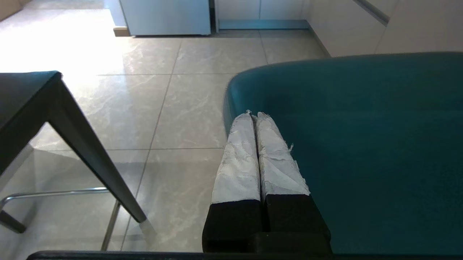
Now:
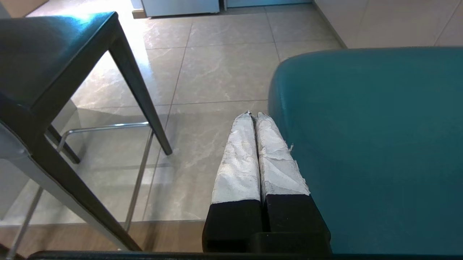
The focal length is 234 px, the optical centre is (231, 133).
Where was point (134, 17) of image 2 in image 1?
[116, 35]
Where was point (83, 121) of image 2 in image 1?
[38, 169]
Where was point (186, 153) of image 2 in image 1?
[164, 220]
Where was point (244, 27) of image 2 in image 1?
[237, 54]
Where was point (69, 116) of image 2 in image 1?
[22, 161]
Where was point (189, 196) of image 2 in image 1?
out of view
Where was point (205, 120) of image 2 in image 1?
[189, 173]
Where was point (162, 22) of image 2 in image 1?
[147, 42]
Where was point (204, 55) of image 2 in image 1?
[191, 85]
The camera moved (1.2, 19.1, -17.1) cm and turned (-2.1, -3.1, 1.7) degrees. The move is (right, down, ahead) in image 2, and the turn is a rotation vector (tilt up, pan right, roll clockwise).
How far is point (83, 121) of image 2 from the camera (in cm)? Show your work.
Same point in image 1: (38, 169)
Lens distortion: small
Corrected for the turn = (38, 169) rotated by (2.1, 3.1, -1.7) degrees = (60, 164)
Parallax in y = 164 − 121 = 43 px
Pixels from centre = 164 − 133 = 31 px
Depth = (focal length × move down − pixels from centre × move ahead) ÷ parallax = (234 × 19.1 − 31 × (-17.1)) ÷ 43 = (4469.4 − (-530.1)) ÷ 43 = 4999.5 ÷ 43 = 116.3 cm
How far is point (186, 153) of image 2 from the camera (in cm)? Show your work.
Same point in image 1: (164, 220)
Lens distortion: small
Corrected for the turn = (164, 220) rotated by (2.1, 3.1, -1.7) degrees = (181, 211)
Parallax in y = 211 − 153 = 58 px
Pixels from centre = 211 − 133 = 78 px
Depth = (focal length × move down − pixels from centre × move ahead) ÷ parallax = (234 × 19.1 − 78 × (-17.1)) ÷ 58 = (4469.4 − (-1333.8)) ÷ 58 = 5803.2 ÷ 58 = 100.1 cm
